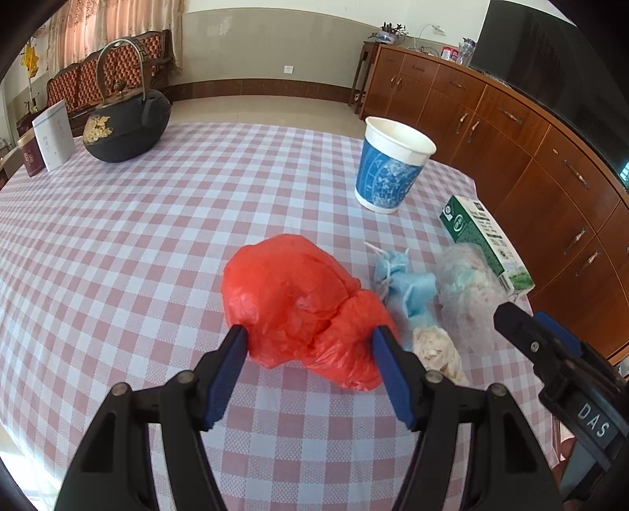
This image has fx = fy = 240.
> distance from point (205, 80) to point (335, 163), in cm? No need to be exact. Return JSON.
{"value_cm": 236}
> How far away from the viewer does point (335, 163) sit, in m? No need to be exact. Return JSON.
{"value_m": 0.29}
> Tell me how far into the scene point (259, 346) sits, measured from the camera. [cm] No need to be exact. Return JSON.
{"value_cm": 11}
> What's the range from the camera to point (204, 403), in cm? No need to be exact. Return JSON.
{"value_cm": 6}
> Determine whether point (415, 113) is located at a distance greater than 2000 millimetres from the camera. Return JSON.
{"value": false}
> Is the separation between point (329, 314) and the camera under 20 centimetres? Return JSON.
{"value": true}
